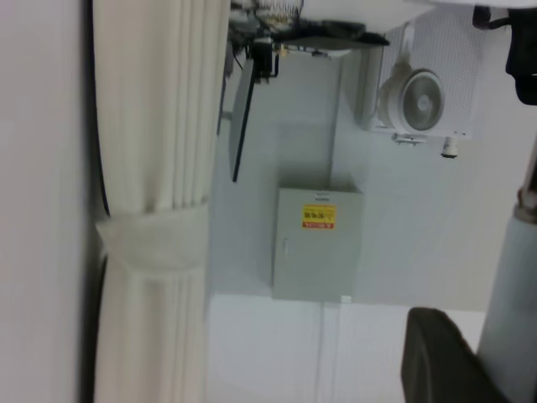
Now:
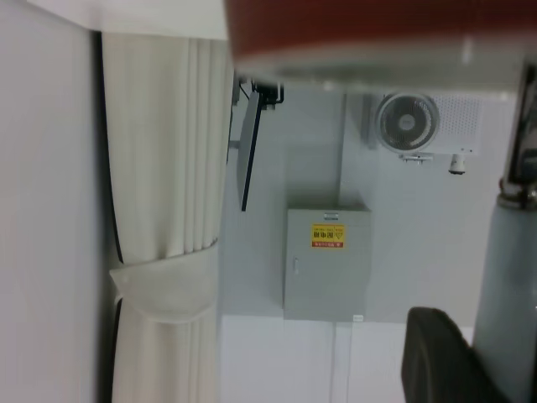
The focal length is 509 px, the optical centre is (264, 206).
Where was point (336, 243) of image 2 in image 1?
[327, 223]
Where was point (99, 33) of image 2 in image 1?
out of view
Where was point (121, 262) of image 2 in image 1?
[107, 214]
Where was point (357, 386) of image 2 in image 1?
[342, 366]
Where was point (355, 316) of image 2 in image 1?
[343, 297]
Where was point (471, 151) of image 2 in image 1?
[464, 134]
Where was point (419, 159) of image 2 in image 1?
[413, 141]
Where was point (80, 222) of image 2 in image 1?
[65, 169]
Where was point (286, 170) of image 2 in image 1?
[278, 150]
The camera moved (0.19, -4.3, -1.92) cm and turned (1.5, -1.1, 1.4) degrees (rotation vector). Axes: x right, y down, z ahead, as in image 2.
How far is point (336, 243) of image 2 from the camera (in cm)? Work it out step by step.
In image 1: (327, 223)
Lens distortion: small
Without the rotation = (327, 223) rotated by (-1.5, 1.1, -1.4) degrees = (338, 235)
Disparity in y = 235 − 243 = -8 px, too small to triangulate
Depth by eye ≈ 293.4 cm
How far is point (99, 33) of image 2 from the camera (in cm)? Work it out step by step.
In image 1: out of view, so can't triangulate
Depth by eye ≈ 66.9 cm
